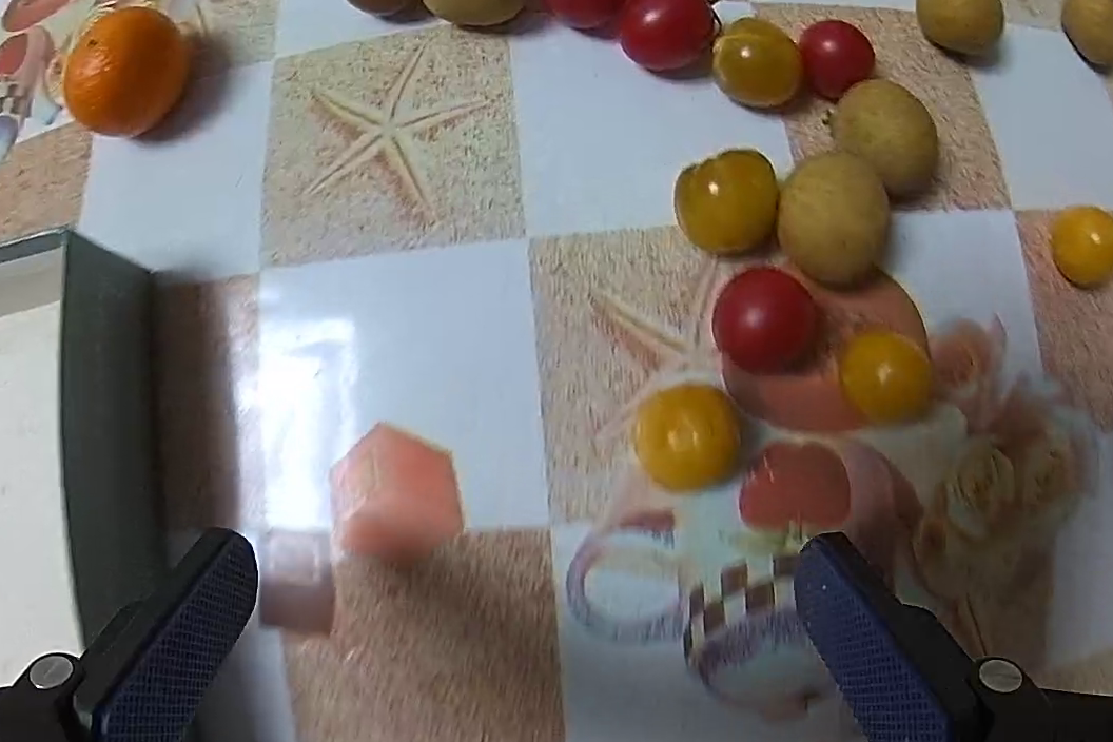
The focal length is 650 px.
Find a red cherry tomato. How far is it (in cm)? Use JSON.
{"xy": [834, 47], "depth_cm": 13.1}
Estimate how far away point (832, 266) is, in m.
0.125
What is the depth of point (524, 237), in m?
0.147
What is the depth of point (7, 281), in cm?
13.7
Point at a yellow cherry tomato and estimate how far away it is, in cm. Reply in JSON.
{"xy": [682, 428], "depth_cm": 12.2}
